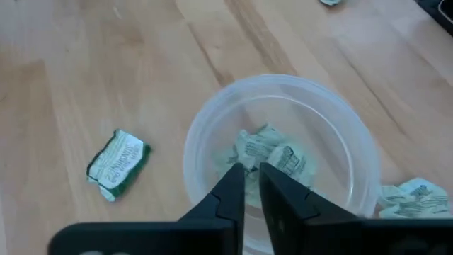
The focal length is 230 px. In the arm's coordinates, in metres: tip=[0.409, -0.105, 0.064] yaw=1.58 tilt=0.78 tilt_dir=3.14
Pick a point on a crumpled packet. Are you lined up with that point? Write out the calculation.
Crumpled packet: at (263, 150)
Where the gripper would land if it went straight down: (241, 192)
Offset right in the picture ≈ 0.013 m
Offset up in the picture ≈ 0.024 m
Picture right, in the arm's axes = (cos(yaw), sin(yaw)) = (cos(1.58), sin(1.58)) = (-0.009, 1.000)
Picture up, in the arm's axes = (-sin(yaw), cos(yaw)) = (-1.000, -0.009)
Move = offset right × picture right + offset up × picture up = 0.013 × (-0.009, 1.000) + 0.024 × (-1.000, -0.009) = (-0.024, 0.013) m
Target = tip + move = (0.409, -0.105) + (-0.024, 0.013) = (0.385, -0.092) m
Distance to move = √((-0.024)² + 0.013²) = 0.027 m
Lined up (within 0.02 m)? 0.027 ≥ 0.02, so no
